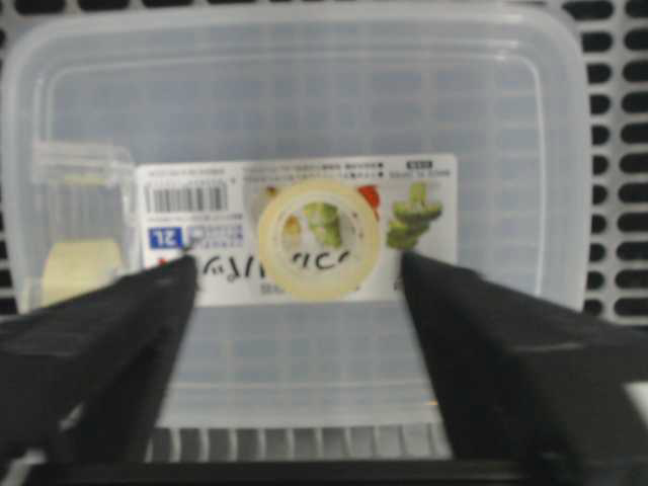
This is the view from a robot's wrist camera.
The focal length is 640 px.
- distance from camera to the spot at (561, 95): 22.6 centimetres.
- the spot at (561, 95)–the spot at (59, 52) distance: 17.7 centimetres.
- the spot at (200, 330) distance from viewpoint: 24.3 centimetres.
